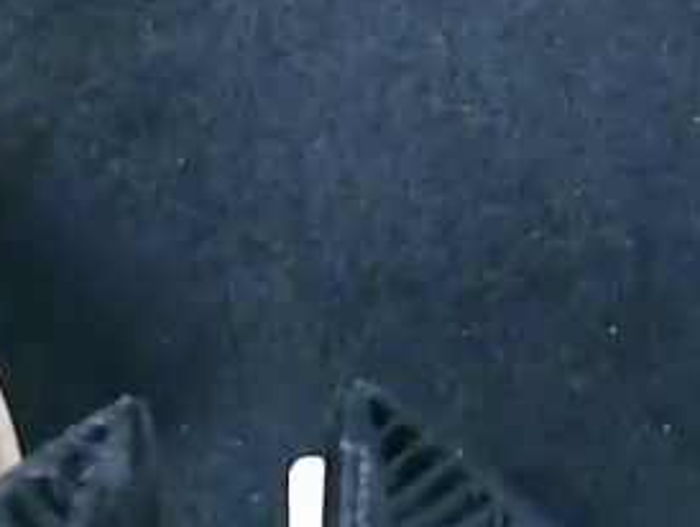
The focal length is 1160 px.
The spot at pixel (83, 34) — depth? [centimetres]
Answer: 15.6 cm.
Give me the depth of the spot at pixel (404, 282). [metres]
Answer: It's roughly 0.155 m from the lens.
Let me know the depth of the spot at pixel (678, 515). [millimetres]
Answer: Estimated at 154 mm.
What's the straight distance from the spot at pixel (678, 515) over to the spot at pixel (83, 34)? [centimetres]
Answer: It comes to 10.1 cm.
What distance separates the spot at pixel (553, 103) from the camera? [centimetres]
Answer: It's roughly 15.7 cm from the lens.
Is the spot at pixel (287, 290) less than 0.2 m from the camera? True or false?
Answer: True
